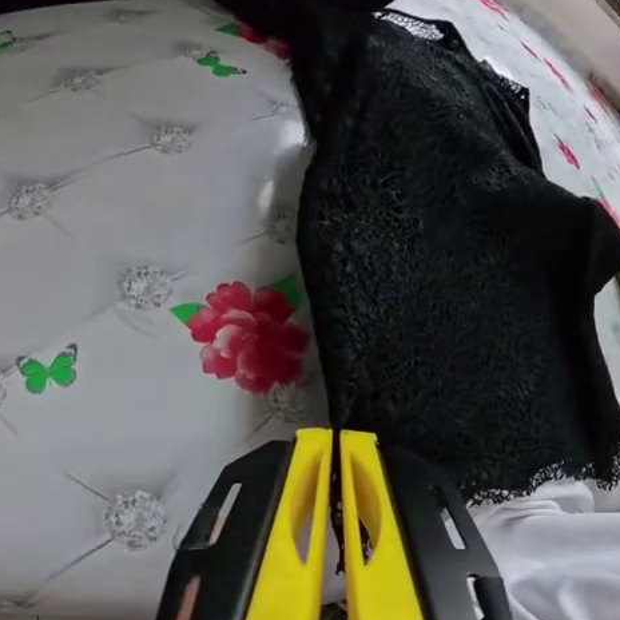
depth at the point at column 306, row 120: 37.6cm
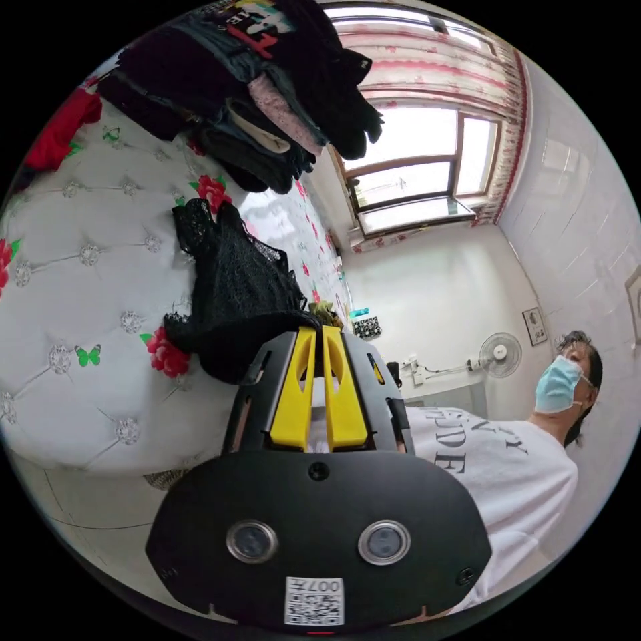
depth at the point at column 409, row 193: 212.9cm
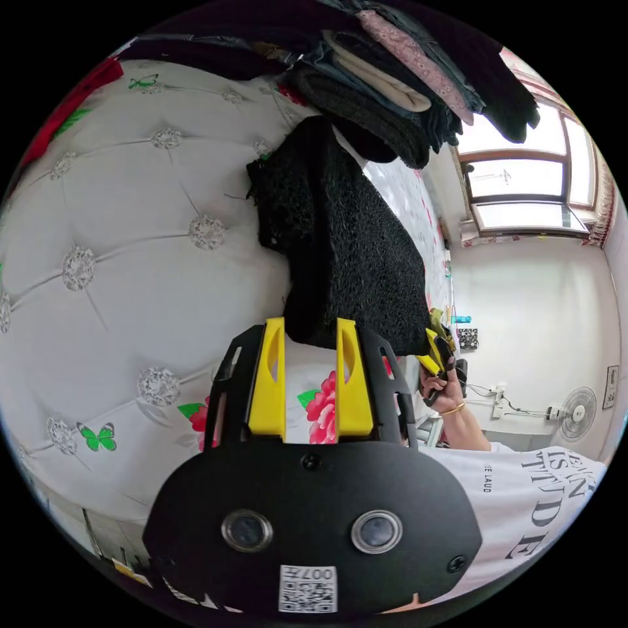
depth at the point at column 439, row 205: 156.5cm
